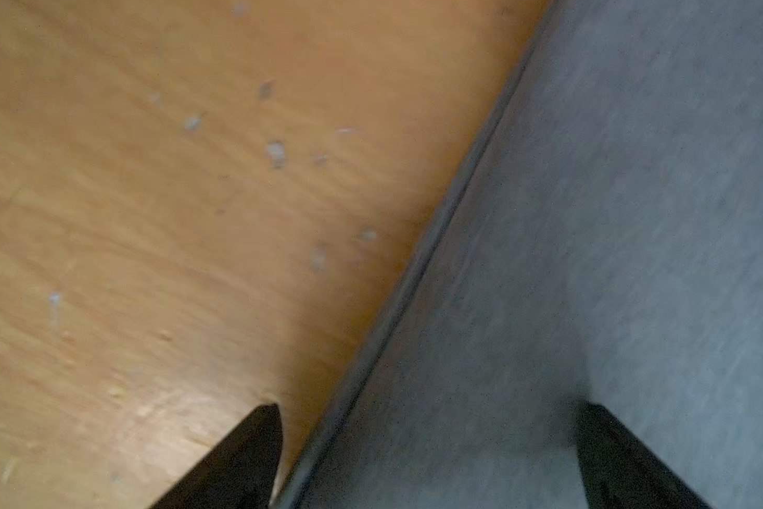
Measure how far the laptop bag at x=695, y=233 is from the gripper's fingertips. Give it in centimeters. Digits only.
8.8
